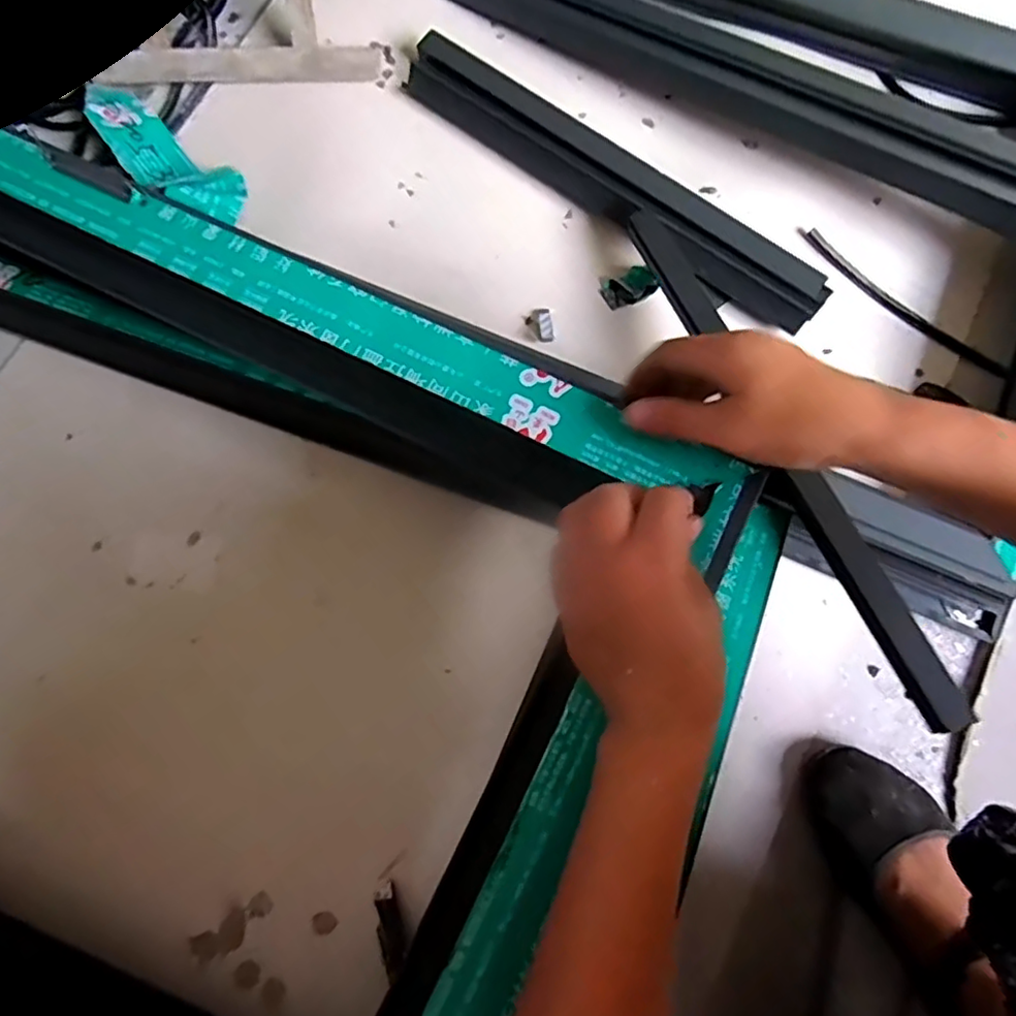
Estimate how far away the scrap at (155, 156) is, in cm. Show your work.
Opposite edges: (84, 101), (240, 216)
Actual size ≈ 19.7 cm
Size in pixels = √((240 - 84)² + (216 - 101)²) = 194 px
Focal length ≈ 620 px
Distance from the camera = focal length · actual size / size in pixels = 620 · 19.7 / 194 = 63.0 cm
